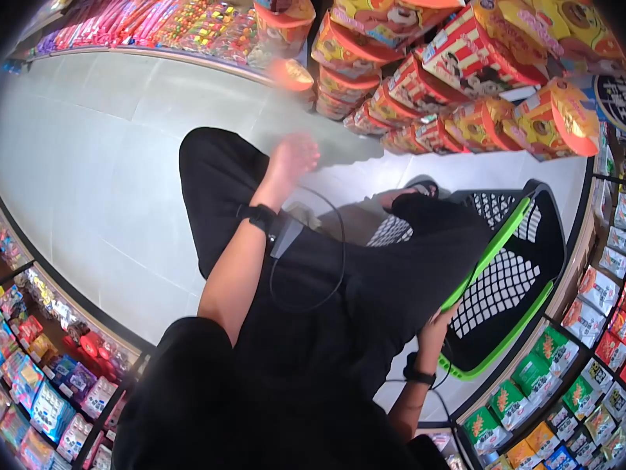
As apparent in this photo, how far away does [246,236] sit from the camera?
0.331m

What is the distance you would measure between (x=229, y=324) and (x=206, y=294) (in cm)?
5.4

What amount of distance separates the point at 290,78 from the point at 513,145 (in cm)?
51.0

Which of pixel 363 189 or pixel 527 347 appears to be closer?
pixel 363 189

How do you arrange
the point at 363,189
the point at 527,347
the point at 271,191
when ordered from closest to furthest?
the point at 271,191, the point at 363,189, the point at 527,347

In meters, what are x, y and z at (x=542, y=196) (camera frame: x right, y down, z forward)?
(0.681, -0.128, 0.464)

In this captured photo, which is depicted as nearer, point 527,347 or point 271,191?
point 271,191

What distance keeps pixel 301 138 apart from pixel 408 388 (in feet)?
1.700

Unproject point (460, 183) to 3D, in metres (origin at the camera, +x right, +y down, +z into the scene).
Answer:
(0.663, -0.243, 0.926)

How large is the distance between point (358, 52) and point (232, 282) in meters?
0.366

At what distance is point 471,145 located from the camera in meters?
0.335

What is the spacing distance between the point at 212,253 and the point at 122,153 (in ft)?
3.372

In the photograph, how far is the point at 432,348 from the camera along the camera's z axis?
0.385 m

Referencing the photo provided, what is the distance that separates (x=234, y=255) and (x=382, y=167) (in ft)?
2.466

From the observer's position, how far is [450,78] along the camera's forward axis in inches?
7.86

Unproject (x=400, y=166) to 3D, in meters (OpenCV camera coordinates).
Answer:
(0.352, -0.282, 0.908)

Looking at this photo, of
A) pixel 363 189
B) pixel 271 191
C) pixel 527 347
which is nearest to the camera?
pixel 271 191

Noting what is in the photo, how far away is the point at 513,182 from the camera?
940 millimetres

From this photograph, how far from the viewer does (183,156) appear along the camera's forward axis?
1.267ft

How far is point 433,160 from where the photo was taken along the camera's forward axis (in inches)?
35.59

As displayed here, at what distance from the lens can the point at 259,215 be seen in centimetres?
34.7

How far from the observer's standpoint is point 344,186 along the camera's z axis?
34.87 inches
